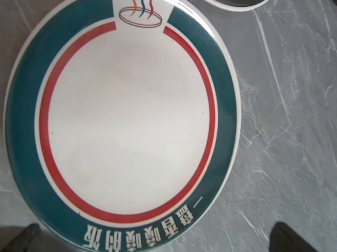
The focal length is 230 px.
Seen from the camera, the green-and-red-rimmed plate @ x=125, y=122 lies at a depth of 18.2 cm.
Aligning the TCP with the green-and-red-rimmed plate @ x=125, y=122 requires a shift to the left.
